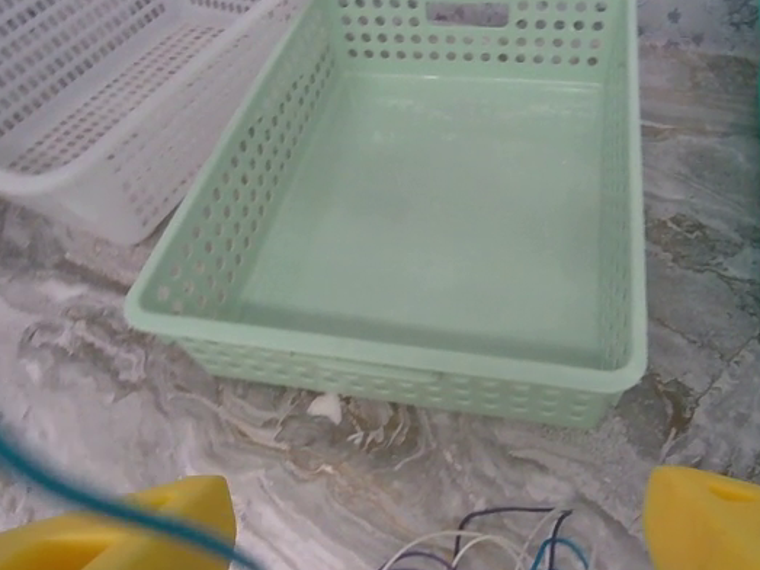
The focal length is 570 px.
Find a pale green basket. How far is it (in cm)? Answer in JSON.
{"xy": [401, 364], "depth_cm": 25.3}
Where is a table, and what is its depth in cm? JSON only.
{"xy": [96, 371], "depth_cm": 36.1}
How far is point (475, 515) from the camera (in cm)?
29.1
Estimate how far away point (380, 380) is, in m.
0.295
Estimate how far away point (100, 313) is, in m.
0.388
